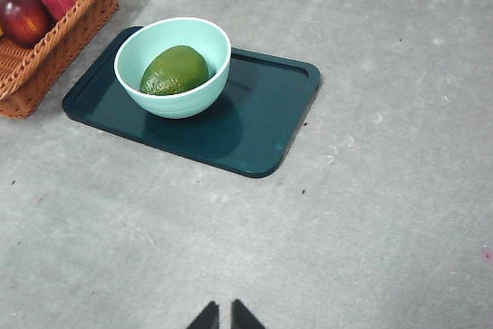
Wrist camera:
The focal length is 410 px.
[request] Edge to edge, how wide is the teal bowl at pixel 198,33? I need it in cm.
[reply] Approximately 11.6 cm.
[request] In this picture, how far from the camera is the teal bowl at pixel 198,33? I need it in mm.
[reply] Approximately 440 mm.
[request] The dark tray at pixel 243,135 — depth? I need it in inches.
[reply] Approximately 16.8 in.
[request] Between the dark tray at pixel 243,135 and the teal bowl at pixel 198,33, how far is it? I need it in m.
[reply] Approximately 0.122 m.
